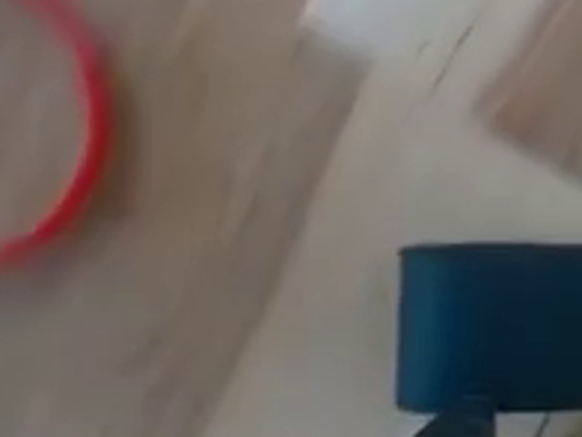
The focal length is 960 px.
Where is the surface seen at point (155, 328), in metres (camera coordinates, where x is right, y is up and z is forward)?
(-0.015, -0.013, 0.120)

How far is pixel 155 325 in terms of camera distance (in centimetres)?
12.0

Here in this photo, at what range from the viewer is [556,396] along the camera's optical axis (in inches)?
4.53

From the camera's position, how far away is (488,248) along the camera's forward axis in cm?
11.7

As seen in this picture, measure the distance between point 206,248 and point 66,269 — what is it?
16 millimetres

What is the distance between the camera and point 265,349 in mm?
121

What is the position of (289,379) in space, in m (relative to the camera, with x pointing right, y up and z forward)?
(0.000, -0.020, 0.121)

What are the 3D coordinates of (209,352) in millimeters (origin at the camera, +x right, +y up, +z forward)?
(-9, -16, 120)

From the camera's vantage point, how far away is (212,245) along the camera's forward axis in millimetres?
119

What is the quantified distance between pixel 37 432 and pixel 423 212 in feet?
0.171

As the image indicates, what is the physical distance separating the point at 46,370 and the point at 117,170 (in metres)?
0.025

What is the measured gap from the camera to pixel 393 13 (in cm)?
11.7

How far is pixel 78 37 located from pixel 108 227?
0.021 metres

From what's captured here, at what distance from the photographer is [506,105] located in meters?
0.119

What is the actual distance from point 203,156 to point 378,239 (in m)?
0.023

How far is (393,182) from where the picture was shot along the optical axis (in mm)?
119

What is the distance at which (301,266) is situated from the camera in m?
0.120
